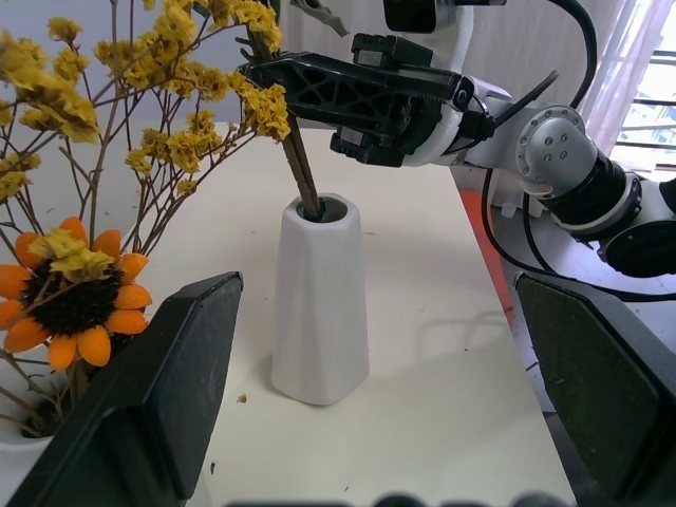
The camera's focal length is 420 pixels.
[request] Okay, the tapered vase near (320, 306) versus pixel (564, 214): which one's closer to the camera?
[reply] the tapered vase near (320, 306)
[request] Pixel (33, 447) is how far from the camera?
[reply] around 16.7 cm
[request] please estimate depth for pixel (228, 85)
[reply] around 17.7 cm
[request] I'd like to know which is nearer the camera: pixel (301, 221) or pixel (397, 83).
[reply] pixel (397, 83)
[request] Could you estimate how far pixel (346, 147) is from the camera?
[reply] around 22.6 cm
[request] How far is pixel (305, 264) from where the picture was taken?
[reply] around 24.2 cm
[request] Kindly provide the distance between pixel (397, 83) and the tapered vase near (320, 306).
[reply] around 13.5 cm
